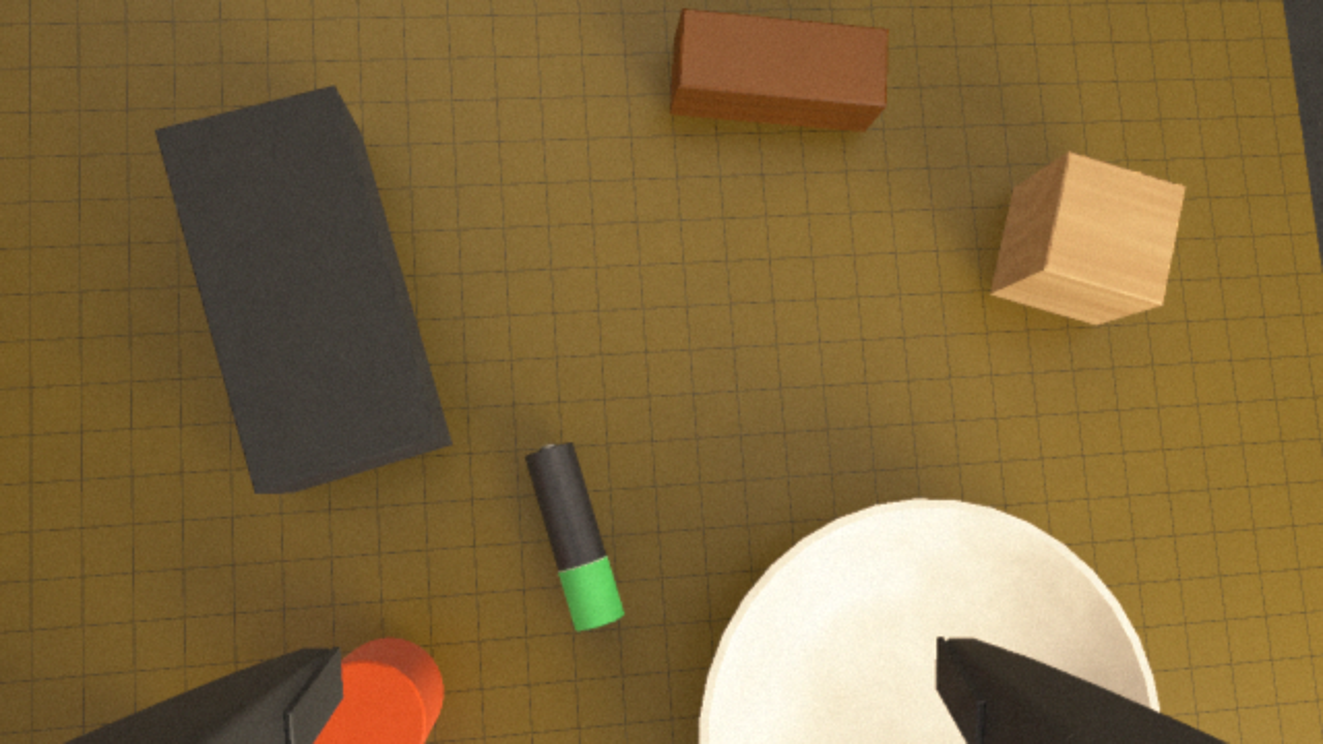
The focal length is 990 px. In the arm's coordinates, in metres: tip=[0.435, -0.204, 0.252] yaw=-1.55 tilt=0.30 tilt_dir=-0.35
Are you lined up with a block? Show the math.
Block: pixel (778, 71)
Where the gripper would land: (583, 545)
Gap right in the picture ~ 0.073 m
Gap up in the picture ~ 0.172 m
Picture right, in the arm's axes = (cos(yaw), sin(yaw)) = (cos(-1.55), sin(-1.55)) = (0.021, -1.000)
Picture up, in the arm's axes = (-sin(yaw), cos(yaw)) = (1.000, 0.021)
Move = gap right * picture right + gap up * picture up = 0.073 * (0.021, -1.000) + 0.172 * (1.000, 0.021) = (0.174, -0.069) m
Target = tip + move = (0.435, -0.204) + (0.174, -0.069) = (0.609, -0.273) m
Distance to move = sqrt(0.174**2 + (-0.069)**2) = 0.187 m
Lined up (within 0.02 m)? 0.187 >= 0.02, so no
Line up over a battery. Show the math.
Battery: pixel (573, 536)
Where the gripper would land: (583, 545)
Gap right in the picture ~ -0.004 m
Gap up in the picture ~ 0.003 m
Picture right, in the arm's axes = (cos(yaw), sin(yaw)) = (cos(-1.55), sin(-1.55)) = (0.021, -1.000)
Picture up, in the arm's axes = (-sin(yaw), cos(yaw)) = (1.000, 0.021)
Move = gap right * picture right + gap up * picture up = -0.004 * (0.021, -1.000) + 0.003 * (1.000, 0.021) = (0.003, 0.004) m
Target = tip + move = (0.435, -0.204) + (0.003, 0.004) = (0.438, -0.200) m
Distance to move = sqrt(0.003**2 + 0.004**2) = 0.005 m
Already lined up (within 0.02 m)? 0.005 < 0.02, so yes
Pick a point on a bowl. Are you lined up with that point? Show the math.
Bowl: pixel (883, 616)
Where the gripper would land: (583, 545)
Gap right in the picture ~ 0.112 m
Gap up in the picture ~ -0.029 m
Picture right, in the arm's axes = (cos(yaw), sin(yaw)) = (cos(-1.55), sin(-1.55)) = (0.021, -1.000)
Picture up, in the arm's axes = (-sin(yaw), cos(yaw)) = (1.000, 0.021)
Move = gap right * picture right + gap up * picture up = 0.112 * (0.021, -1.000) + (-0.029) * (1.000, 0.021) = (-0.027, -0.113) m
Target = tip + move = (0.435, -0.204) + (-0.027, -0.113) = (0.408, -0.317) m
Distance to move = sqrt((-0.027)**2 + (-0.113)**2) = 0.116 m
Lined up (within 0.02 m)? 0.116 >= 0.02, so no
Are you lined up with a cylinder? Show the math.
Cylinder: pixel (385, 695)
Where the gripper would land: (583, 545)
Gap right in the picture ~ -0.062 m
Gap up in the picture ~ -0.043 m
Picture right, in the arm's axes = (cos(yaw), sin(yaw)) = (cos(-1.55), sin(-1.55)) = (0.021, -1.000)
Picture up, in the arm's axes = (-sin(yaw), cos(yaw)) = (1.000, 0.021)
Move = gap right * picture right + gap up * picture up = -0.062 * (0.021, -1.000) + (-0.043) * (1.000, 0.021) = (-0.044, 0.061) m
Target = tip + move = (0.435, -0.204) + (-0.044, 0.061) = (0.391, -0.143) m
Distance to move = sqrt((-0.044)**2 + 0.061**2) = 0.075 m
Lined up (within 0.02 m)? 0.075 >= 0.02, so no
